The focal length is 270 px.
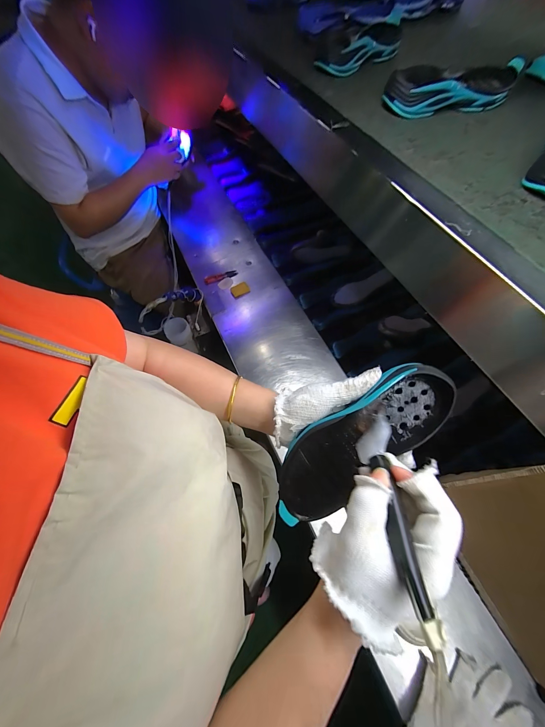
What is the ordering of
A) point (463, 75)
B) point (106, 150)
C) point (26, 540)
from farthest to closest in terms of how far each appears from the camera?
1. point (106, 150)
2. point (463, 75)
3. point (26, 540)

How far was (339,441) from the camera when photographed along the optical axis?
29.5 cm

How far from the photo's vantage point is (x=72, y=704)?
4.73 inches

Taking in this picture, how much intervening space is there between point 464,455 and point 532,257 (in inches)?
20.51

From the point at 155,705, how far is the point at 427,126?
2.156ft

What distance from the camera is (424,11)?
0.62 meters

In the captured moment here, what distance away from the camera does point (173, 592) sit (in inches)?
6.76

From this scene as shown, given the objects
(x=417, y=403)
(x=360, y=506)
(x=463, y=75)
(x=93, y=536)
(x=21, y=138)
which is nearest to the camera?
(x=93, y=536)

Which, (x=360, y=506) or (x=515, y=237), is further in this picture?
(x=515, y=237)

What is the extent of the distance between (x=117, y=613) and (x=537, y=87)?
84.3 centimetres

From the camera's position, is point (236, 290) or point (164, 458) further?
point (236, 290)

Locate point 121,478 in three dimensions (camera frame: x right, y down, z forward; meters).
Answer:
(-0.093, 0.071, 0.167)

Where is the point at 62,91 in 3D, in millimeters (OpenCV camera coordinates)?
(-518, -670, 665)

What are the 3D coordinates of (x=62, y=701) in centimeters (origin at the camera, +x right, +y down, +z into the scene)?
(-9.1, 14.8, 11.8)

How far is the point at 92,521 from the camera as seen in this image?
0.15m

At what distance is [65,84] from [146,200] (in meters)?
0.29

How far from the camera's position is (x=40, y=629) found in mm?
123

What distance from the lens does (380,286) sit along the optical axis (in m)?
0.81

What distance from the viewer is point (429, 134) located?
38.5 centimetres

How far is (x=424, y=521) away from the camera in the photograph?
0.627 ft

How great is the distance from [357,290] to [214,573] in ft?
2.58

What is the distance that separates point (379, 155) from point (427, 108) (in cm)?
13.7

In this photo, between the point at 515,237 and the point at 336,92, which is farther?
the point at 336,92
